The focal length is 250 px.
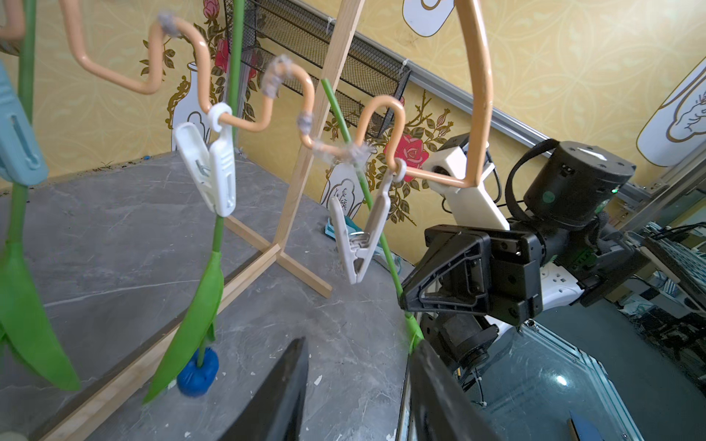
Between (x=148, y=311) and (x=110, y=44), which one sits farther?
(x=110, y=44)

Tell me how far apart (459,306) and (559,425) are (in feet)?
1.813

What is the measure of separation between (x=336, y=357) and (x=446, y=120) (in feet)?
1.799

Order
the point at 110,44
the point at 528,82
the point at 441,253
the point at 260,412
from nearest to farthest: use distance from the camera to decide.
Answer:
the point at 260,412 < the point at 441,253 < the point at 110,44 < the point at 528,82

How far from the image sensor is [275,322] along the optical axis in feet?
1.374

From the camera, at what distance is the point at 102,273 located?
0.365 meters

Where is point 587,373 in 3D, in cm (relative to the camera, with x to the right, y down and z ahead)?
(63.2, 40.8, 67.0)

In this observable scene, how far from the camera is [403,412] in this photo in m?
0.393

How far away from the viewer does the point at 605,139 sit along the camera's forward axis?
0.524m

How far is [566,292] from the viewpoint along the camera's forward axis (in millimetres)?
268

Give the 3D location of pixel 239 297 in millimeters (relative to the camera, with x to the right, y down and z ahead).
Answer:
(-198, 135, 423)

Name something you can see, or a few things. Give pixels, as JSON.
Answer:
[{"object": "clip", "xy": [360, 236]}]

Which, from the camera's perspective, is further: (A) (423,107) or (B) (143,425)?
(A) (423,107)

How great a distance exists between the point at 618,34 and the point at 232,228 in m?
0.833

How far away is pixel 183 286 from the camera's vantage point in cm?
40.0

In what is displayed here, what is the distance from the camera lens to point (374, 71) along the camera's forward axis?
58.8 cm

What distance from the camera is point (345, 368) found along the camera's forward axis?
0.411 metres

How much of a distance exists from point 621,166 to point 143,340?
0.565 meters
